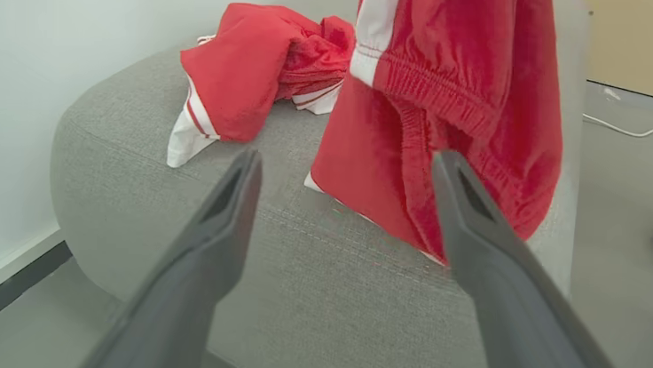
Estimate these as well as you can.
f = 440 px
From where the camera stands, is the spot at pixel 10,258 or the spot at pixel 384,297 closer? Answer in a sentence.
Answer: The spot at pixel 384,297 is in front.
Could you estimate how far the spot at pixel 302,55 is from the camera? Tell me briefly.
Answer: Looks like 39.0cm.
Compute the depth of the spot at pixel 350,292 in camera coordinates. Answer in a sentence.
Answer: It's about 36.0cm away.
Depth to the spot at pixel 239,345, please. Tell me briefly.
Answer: About 45.3cm from the camera.
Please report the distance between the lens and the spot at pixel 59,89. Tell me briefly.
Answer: 59.9cm or so.
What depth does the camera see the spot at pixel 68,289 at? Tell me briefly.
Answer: 66.7cm or so.
